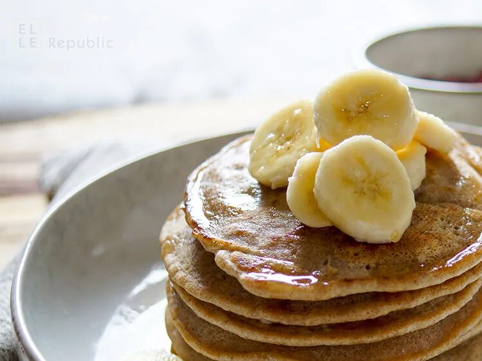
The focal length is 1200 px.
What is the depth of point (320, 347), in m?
0.389
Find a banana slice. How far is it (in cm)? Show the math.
Location: (364, 190)
Opposite edges: (336, 146), (398, 240)
Size in the image = sqrt((398 - 336)**2 + (240 - 146)**2) = 113 px
Real size ~ 3.5 cm
Depth = focal length * real size / size in the image = 1200 * 3.5 / 113 = 37.2 cm
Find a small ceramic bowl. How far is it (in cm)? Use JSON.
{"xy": [472, 58], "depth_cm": 63.6}
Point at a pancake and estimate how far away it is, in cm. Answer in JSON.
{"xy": [345, 352], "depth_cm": 38.9}
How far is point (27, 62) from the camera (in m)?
0.760
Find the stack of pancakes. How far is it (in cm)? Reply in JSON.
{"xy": [336, 294], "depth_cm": 37.0}
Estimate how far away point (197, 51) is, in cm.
81.7
